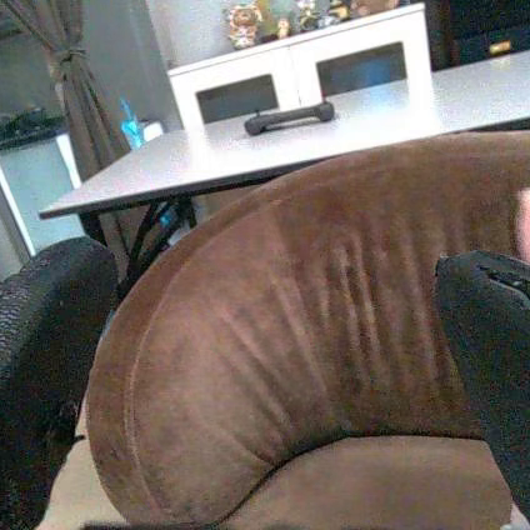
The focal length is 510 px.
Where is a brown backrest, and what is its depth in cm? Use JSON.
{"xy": [278, 336], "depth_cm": 67.8}
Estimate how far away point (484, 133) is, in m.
0.699
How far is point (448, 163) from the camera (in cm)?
66.4
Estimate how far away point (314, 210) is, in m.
0.706
